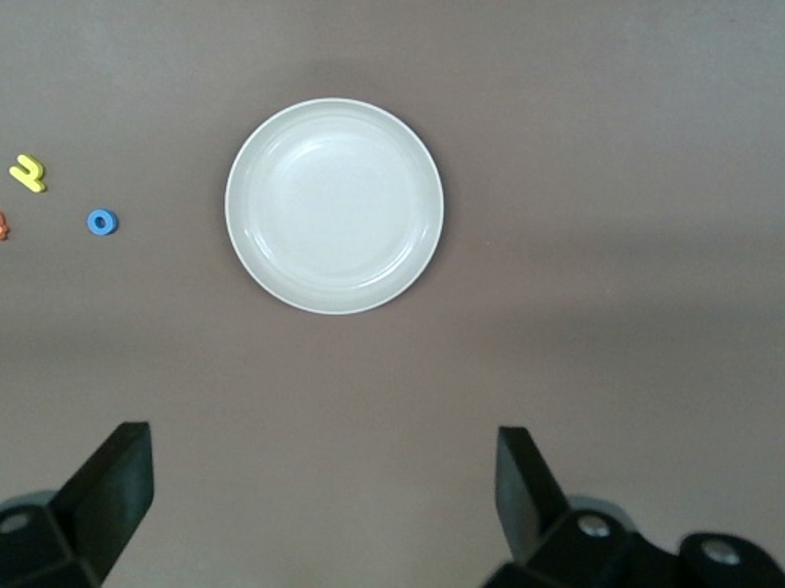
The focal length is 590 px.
Q: Does the beige plate at (336,205) fit in 500 mm of space side to side?
A: Yes
